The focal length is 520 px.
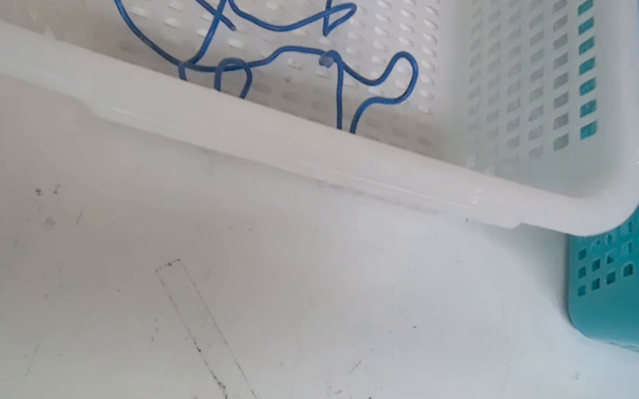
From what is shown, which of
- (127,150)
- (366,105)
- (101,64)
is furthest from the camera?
(366,105)

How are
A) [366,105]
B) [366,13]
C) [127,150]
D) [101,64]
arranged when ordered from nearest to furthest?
1. [101,64]
2. [127,150]
3. [366,105]
4. [366,13]

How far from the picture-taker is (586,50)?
23.7cm

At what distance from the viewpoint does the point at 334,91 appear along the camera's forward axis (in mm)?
294

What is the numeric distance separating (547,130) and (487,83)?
0.060 m

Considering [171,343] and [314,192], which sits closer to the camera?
[171,343]

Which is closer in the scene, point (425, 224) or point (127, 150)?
point (127, 150)

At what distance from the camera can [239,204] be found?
0.260 metres

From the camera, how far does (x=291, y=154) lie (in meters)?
0.162

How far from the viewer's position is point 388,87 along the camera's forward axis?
30.7cm

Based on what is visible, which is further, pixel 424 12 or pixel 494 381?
pixel 424 12

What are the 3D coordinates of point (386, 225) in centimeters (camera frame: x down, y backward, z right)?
(1.4, -28.0, 3.7)

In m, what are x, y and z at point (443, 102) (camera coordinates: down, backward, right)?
(-0.053, -0.314, 0.076)

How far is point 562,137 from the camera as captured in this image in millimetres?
232

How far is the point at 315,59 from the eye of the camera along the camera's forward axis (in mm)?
297

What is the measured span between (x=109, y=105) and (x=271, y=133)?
0.045 meters

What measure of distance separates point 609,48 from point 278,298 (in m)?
0.183

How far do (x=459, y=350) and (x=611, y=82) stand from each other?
0.142 meters

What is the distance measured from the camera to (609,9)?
0.762ft

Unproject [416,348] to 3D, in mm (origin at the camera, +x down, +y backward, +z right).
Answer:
(73, -262, 51)

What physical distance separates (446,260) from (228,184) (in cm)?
12.4

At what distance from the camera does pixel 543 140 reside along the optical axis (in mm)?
243

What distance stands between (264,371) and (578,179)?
0.523 feet
